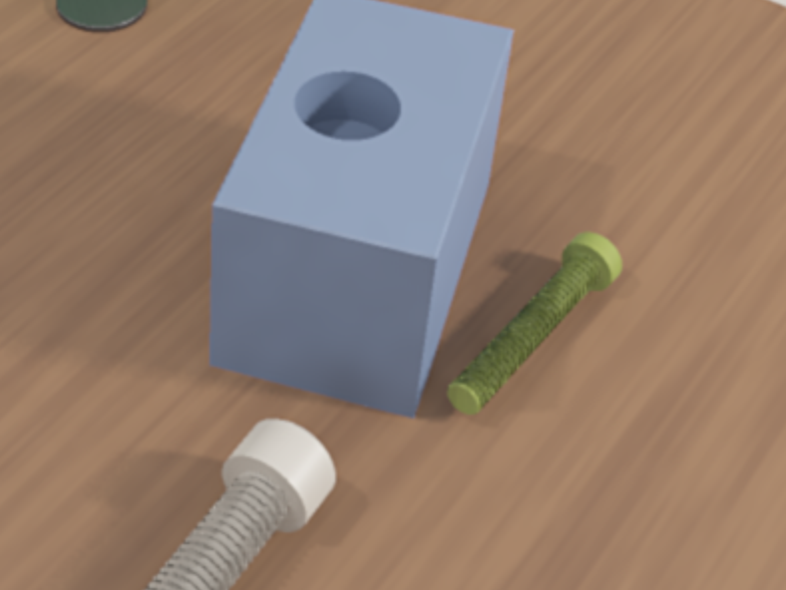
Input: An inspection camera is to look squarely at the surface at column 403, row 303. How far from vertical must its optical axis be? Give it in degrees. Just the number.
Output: 90
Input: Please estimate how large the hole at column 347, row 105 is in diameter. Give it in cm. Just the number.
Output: 2
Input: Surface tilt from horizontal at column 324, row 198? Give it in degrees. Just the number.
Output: 0
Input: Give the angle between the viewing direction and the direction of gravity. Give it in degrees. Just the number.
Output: 44
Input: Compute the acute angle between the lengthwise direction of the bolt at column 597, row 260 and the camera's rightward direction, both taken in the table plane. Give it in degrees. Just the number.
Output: 55
